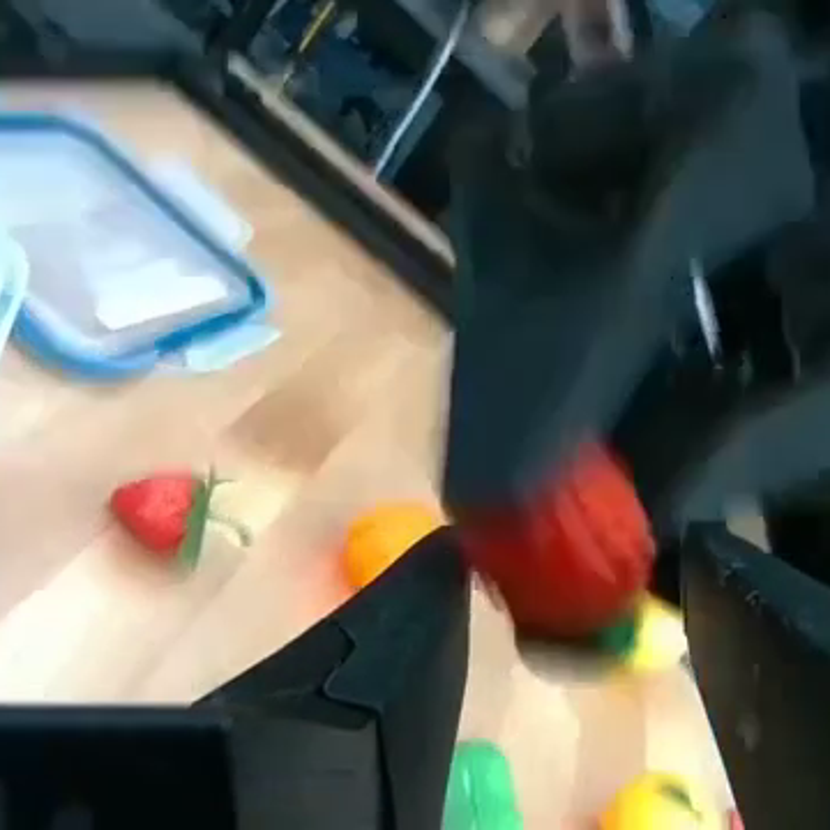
Q: Numbering them 1 and 2 from the right in this photo, which gets number 1, the berry or the strawberry at (176, 512)?
A: the berry
Q: If a spotlight sweeping sideways lit the berry first and then the strawberry at (176, 512), which way was it moving, left or right?
A: left
Q: If the rule is 'grab the berry unless it is closer to the camera than the strawberry at (176, 512)', should the berry be grabbed?
A: no
Q: To get the strawberry at (176, 512) sharp after focusing on the berry, would the focus have to move closer in?
A: no
